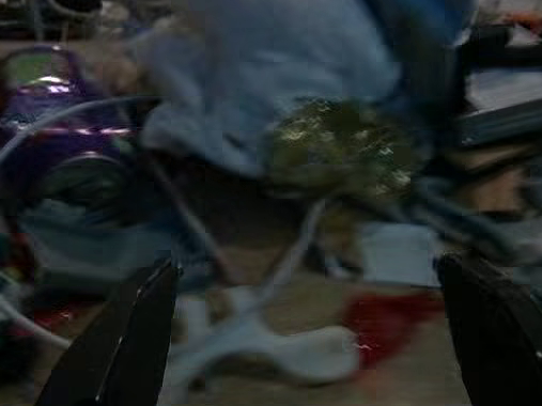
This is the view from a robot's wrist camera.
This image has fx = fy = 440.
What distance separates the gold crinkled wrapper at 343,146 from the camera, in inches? 10.0 inches
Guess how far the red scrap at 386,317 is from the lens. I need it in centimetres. 22.2 centimetres
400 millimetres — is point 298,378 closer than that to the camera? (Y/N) Y
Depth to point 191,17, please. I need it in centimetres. 25.7 centimetres
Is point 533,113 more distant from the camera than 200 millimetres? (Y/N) Y
